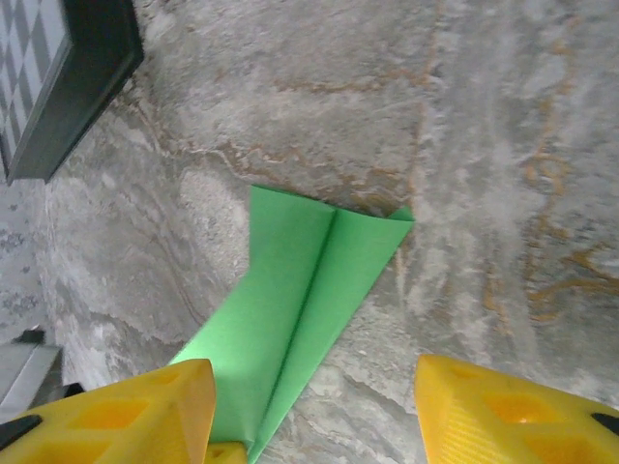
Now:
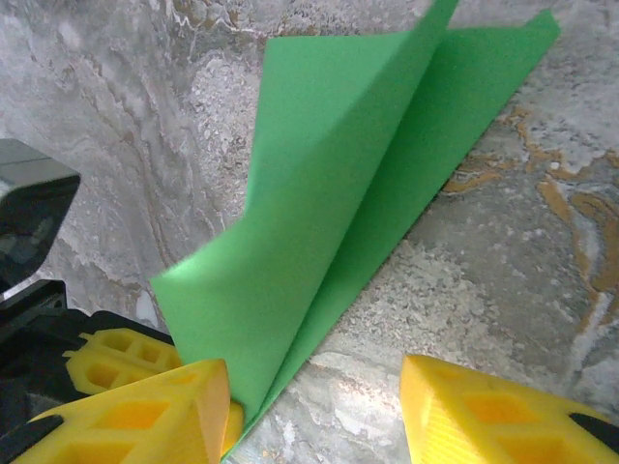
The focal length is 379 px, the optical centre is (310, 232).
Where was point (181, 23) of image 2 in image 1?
[166, 155]
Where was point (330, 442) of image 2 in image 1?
[312, 408]
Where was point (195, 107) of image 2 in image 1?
[185, 206]
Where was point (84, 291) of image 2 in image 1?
[152, 360]
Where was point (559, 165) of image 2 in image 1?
[355, 182]
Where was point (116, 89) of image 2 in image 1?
[141, 207]
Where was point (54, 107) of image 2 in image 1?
[108, 232]
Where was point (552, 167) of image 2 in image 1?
[353, 184]
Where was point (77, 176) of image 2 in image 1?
moved
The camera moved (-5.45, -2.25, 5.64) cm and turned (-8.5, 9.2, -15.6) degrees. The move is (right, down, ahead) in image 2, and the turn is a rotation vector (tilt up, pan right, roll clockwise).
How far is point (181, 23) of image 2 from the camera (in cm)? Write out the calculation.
In image 1: (166, 155)
Lens distortion: small
Corrected for the turn = (166, 155) rotated by (8.5, -9.2, 15.6) degrees = (121, 36)
Parallax in x = 121 - 181 = -60 px
Pixels from centre = 121 - 310 = -189 px
Depth = (focal length × move right - pixels from centre × move ahead) / parallax = (379 × (-5.45) - (-189) × 5.64) / (-60) = (-2065.55 - (-1065.96)) / (-60) = -999.59 / (-60) = 16.7 cm
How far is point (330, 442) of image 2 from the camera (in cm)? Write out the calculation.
In image 1: (312, 408)
Lens distortion: small
Corrected for the turn = (312, 408) rotated by (8.5, -9.2, 15.6) degrees = (214, 333)
Parallax in x = 214 - 330 = -116 px
Pixels from centre = 214 - 310 = -96 px
Depth = (focal length × move right - pixels from centre × move ahead) / parallax = (379 × (-5.45) - (-96) × 5.64) / (-116) = (-2065.55 - (-541.44)) / (-116) = -1524.11 / (-116) = 13.1 cm
